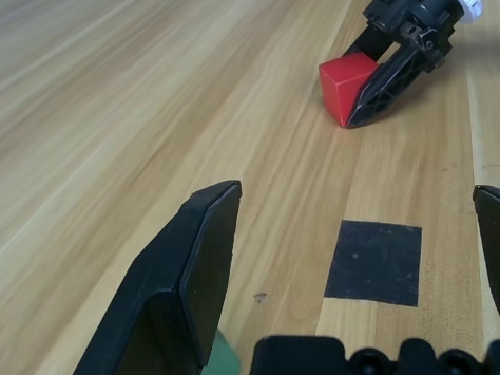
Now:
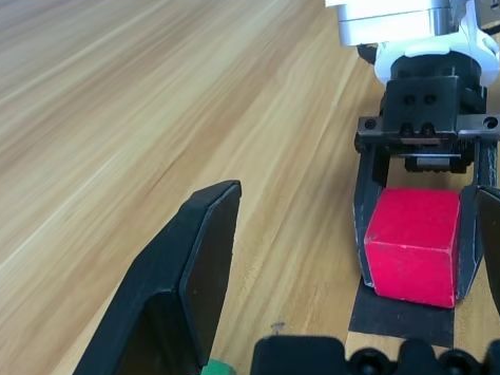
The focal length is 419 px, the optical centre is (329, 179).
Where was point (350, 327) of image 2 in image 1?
[325, 294]
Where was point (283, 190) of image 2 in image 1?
[261, 174]
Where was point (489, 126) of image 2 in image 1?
moved
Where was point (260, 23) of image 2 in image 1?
[235, 15]
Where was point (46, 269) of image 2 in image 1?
[40, 257]
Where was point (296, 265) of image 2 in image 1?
[276, 241]
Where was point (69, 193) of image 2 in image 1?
[56, 186]
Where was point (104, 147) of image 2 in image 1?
[88, 140]
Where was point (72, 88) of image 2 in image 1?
[51, 84]
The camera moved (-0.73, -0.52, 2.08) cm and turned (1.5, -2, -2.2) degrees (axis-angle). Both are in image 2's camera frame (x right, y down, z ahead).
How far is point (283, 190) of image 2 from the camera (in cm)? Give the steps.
Same point in image 1: (261, 174)
Lens distortion: small
Without the rotation = (261, 174) rotated by (-1.5, 2, 2.2) degrees = (276, 183)
Shift in x = 276 − 283 = -7 px, too small to triangulate
Estimated depth ≈ 29.9 cm
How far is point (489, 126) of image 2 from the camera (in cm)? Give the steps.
Same point in image 1: it moved, so can't triangulate
Estimated depth ≈ 20.3 cm
